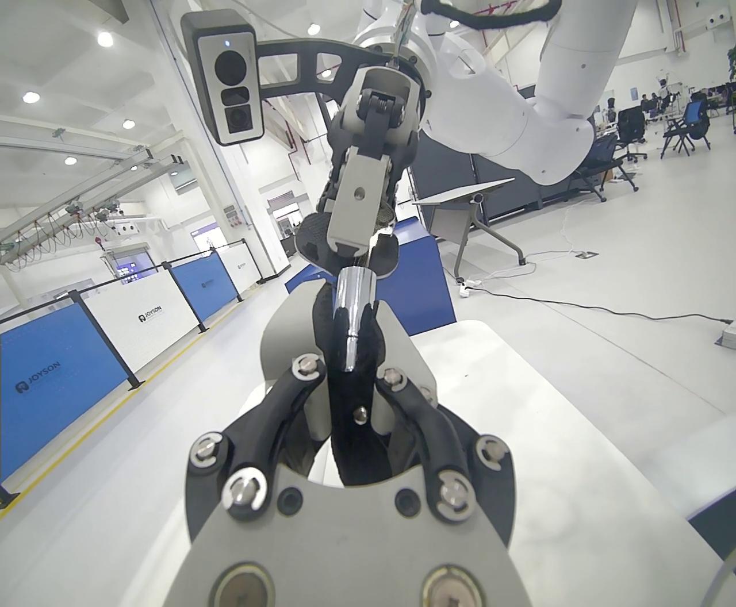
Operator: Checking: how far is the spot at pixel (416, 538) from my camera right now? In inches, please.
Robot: ~2.1 inches
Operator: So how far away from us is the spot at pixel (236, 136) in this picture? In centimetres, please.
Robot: ~18.5 centimetres
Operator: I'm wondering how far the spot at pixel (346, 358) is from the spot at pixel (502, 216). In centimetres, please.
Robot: ~470.4 centimetres
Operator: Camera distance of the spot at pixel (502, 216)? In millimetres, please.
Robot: ~4021 millimetres
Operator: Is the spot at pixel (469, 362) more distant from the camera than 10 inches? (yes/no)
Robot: Yes
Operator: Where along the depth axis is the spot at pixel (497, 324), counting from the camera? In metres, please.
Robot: ~1.687 metres
